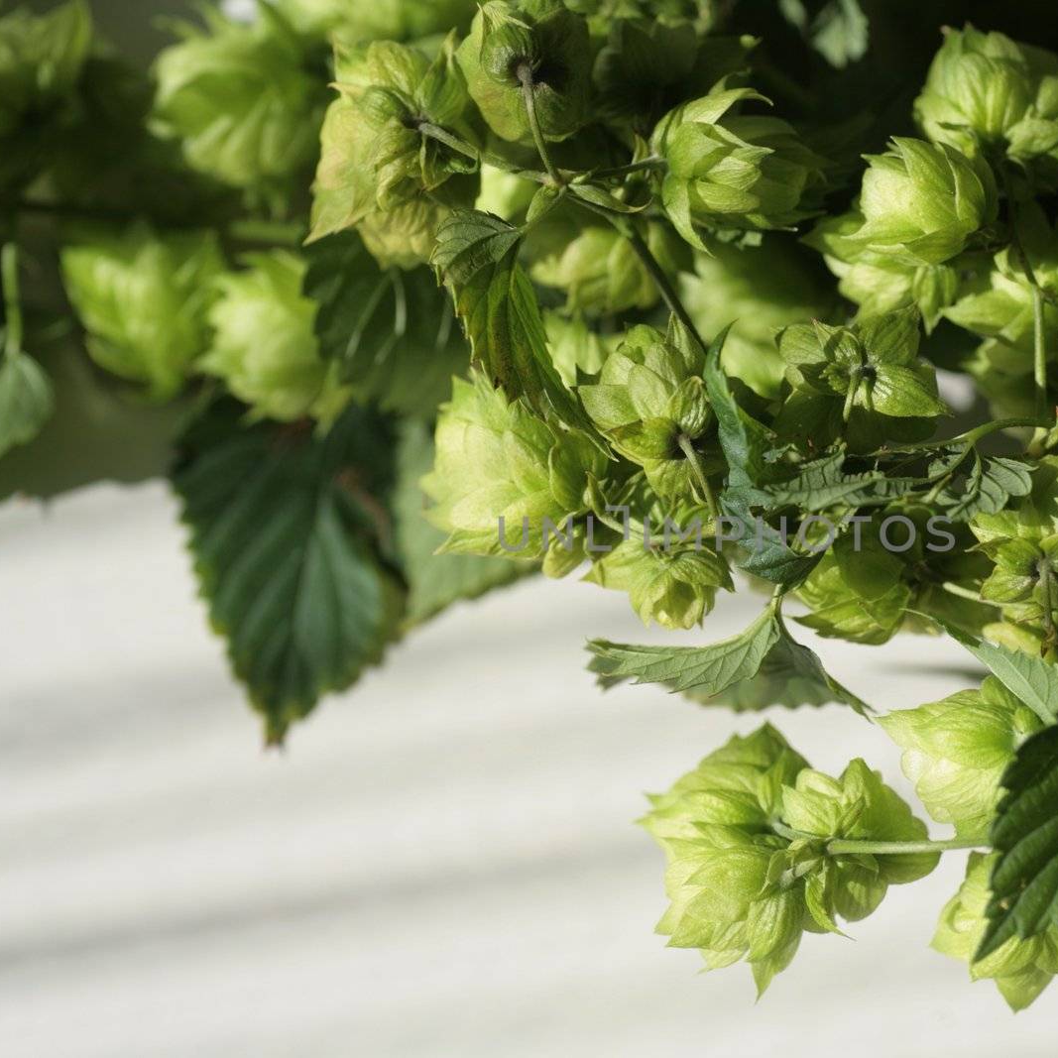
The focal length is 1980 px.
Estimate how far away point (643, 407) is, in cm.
27.2
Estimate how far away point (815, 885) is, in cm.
28.9
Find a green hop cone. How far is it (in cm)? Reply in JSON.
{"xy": [392, 135], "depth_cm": 28.2}
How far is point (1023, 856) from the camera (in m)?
0.266
